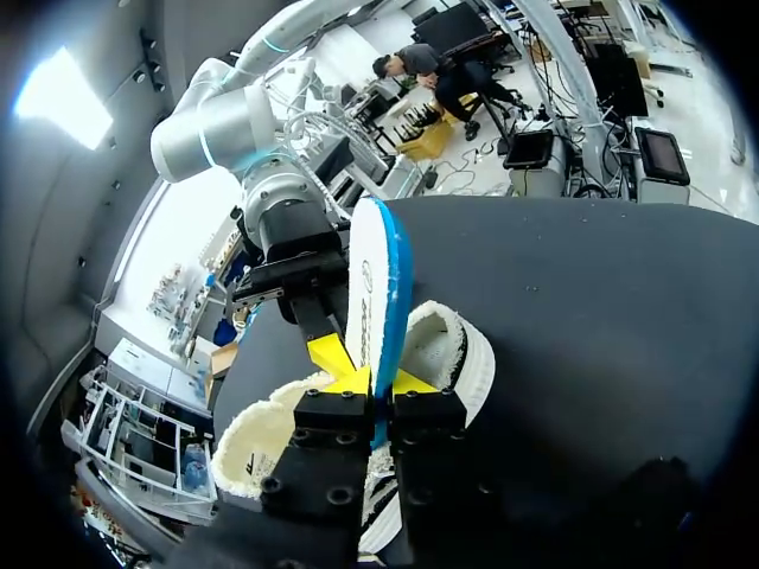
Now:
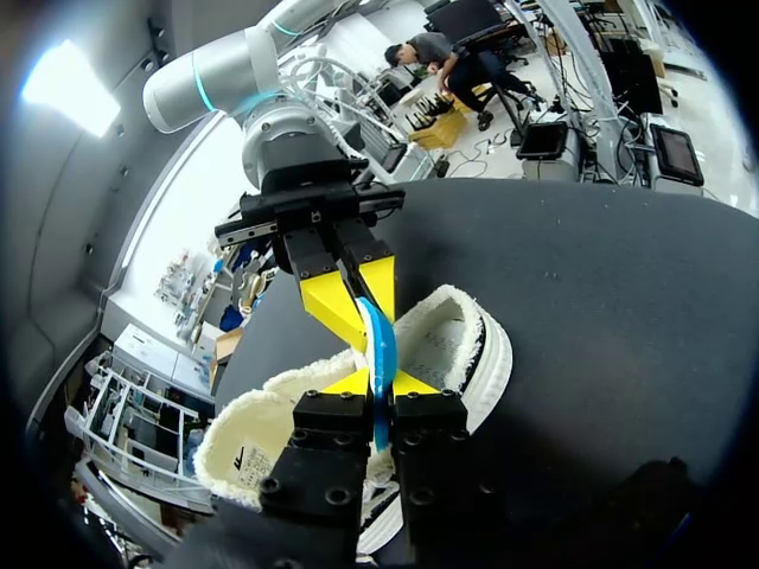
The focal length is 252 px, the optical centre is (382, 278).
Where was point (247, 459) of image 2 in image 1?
[257, 464]
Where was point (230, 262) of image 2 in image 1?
[222, 276]
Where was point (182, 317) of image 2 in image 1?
[175, 331]
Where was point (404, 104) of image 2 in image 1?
[392, 116]
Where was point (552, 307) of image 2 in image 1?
[532, 317]
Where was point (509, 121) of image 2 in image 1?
[496, 130]
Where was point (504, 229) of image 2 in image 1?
[488, 246]
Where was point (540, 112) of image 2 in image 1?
[526, 120]
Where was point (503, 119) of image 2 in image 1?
[490, 128]
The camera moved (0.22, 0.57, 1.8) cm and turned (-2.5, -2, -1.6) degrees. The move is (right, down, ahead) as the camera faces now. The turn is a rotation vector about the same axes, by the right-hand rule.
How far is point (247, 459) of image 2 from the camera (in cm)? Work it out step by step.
Match in image 1: (257, 464)
Lens distortion: too large to triangulate
Estimated depth: about 9.7 cm
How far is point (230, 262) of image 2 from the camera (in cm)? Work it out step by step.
Match in image 1: (222, 276)
Lens distortion: too large to triangulate
Estimated depth: about 372.7 cm
